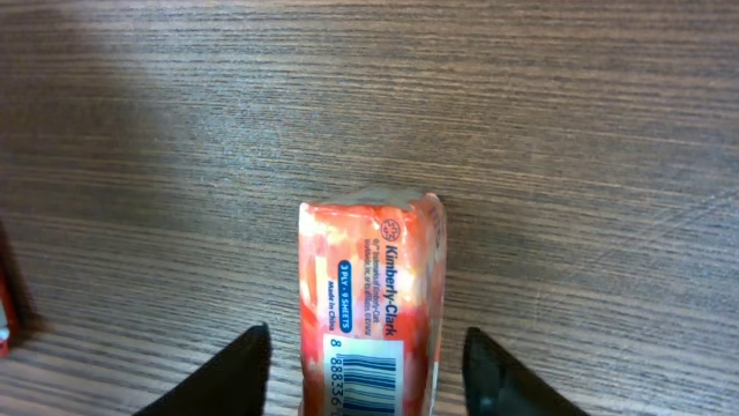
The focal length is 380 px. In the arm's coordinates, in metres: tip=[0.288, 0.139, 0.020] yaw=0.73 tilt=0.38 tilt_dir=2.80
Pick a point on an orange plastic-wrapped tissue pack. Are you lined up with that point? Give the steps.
Orange plastic-wrapped tissue pack: at (370, 277)
Spot straight below the gripper: (365, 344)
Error right in the picture: about 0.005 m
Error up in the picture: about 0.024 m
Picture right, in the arm's axes = (cos(yaw), sin(yaw)) = (cos(0.73), sin(0.73)) = (0.745, 0.667)
Picture up, in the arm's axes = (-sin(yaw), cos(yaw)) = (-0.667, 0.745)
Move = error right * picture right + error up * picture up = 0.005 * (0.745, 0.667) + 0.024 * (-0.667, 0.745) = (-0.012, 0.021) m
Goal = tip + move = (0.288, 0.139) + (-0.012, 0.021) = (0.276, 0.160) m
Distance to move = sqrt((-0.012)^2 + 0.021^2) = 0.024 m
Lined up (within 0.02 m)? 0.024 >= 0.02, so no
